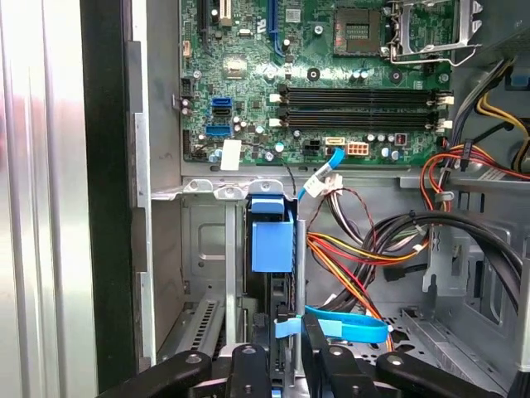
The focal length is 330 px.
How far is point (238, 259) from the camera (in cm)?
17.7
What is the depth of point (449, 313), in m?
0.299
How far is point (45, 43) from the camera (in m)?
0.311
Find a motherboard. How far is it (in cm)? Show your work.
Pixel: (295, 79)
Edge pixels: (180, 82), (449, 82)
Span in pixels = 449 - 180 = 269 px
Real span ≈ 24.3 cm
Depth = focal length · real span / span in pixels = 330 · 24.3 / 269 = 29.8 cm
